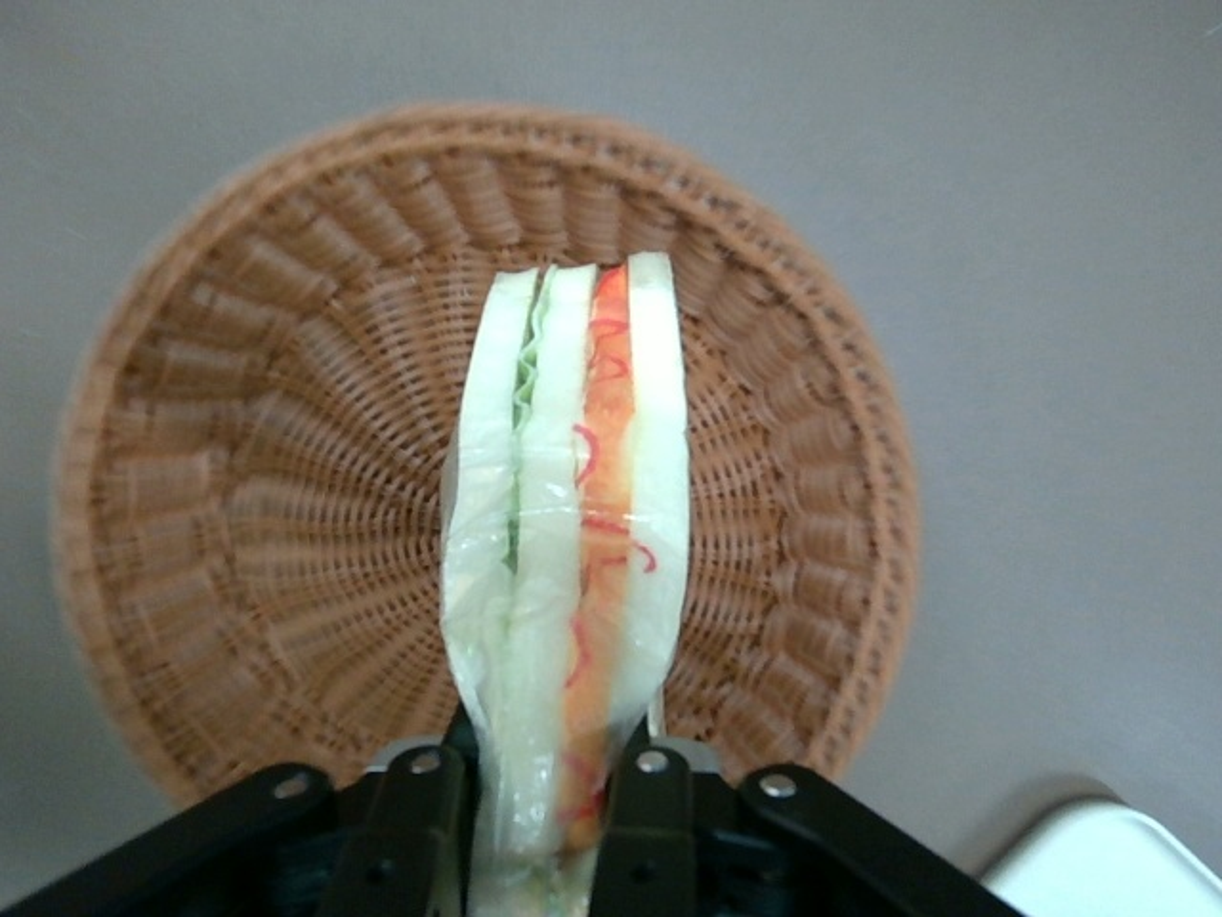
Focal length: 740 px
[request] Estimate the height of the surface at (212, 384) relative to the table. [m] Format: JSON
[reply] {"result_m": 0.026}
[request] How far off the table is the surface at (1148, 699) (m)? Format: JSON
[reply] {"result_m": 0.000}
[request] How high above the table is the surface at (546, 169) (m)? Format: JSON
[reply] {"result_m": 0.049}
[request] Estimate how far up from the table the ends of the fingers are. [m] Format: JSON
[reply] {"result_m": 0.146}
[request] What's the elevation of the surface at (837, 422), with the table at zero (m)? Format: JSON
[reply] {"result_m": 0.049}
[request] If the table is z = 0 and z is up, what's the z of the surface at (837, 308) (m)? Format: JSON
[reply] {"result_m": 0.060}
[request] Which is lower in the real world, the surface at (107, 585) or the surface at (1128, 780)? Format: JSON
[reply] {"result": "surface at (1128, 780)"}
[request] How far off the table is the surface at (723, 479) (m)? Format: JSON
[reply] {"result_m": 0.020}
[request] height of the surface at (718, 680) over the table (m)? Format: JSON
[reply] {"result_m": 0.017}
